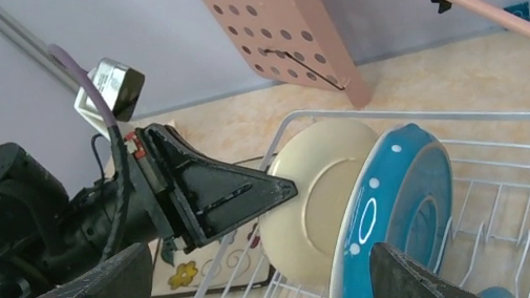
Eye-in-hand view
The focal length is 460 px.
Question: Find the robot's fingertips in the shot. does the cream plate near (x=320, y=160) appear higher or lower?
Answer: higher

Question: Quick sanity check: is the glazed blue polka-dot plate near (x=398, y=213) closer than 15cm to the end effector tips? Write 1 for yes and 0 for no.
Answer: 0

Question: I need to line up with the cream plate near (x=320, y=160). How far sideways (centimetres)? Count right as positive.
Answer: +4.2

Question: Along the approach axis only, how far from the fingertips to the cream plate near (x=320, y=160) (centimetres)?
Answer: 17.1

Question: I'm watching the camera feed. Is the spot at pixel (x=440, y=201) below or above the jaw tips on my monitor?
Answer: above

